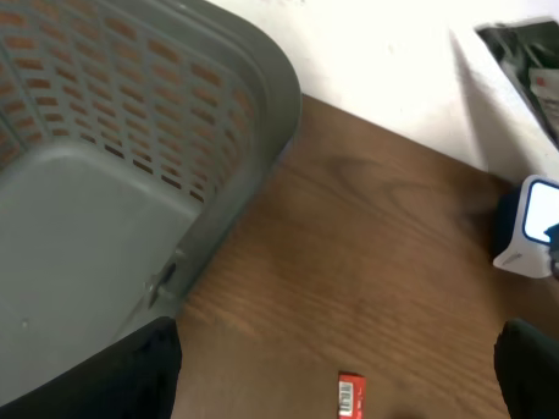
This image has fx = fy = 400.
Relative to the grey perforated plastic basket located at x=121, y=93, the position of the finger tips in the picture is lower.
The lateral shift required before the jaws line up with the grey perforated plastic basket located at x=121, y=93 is 20.2 centimeters to the left.
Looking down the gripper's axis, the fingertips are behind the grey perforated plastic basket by 30.8 centimeters.
